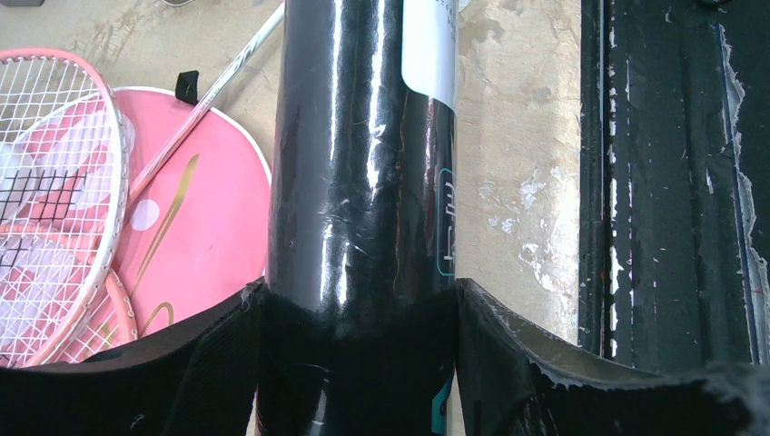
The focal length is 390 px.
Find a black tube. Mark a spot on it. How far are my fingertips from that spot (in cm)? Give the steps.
Where the fingertips would meet: pixel (370, 288), depth ≈ 14.8 cm
Black tube: pixel (357, 367), depth ≈ 10.3 cm
Forward = object depth - fingertip depth = 10.3 - 14.8 = -4.5 cm
Right of the fingertips ≈ -0.1 cm
Down from the fingertips ≈ 1.4 cm
Distance = √(forward² + right² + down²) = √((-4.5)² + (-0.1)² + 1.4²) = 4.7 cm
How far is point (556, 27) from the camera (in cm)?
26.6
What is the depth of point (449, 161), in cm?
12.3
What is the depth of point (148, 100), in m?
0.27
